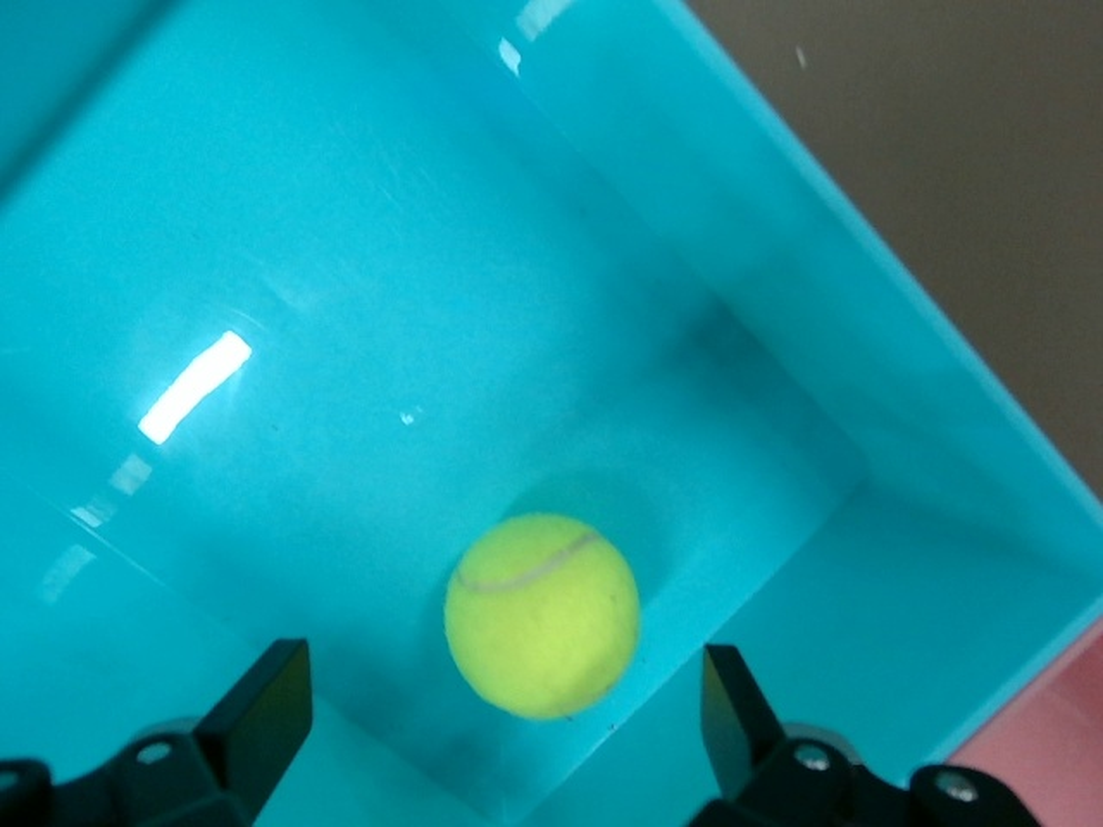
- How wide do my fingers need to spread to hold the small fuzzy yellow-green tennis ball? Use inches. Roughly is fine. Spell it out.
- Three inches
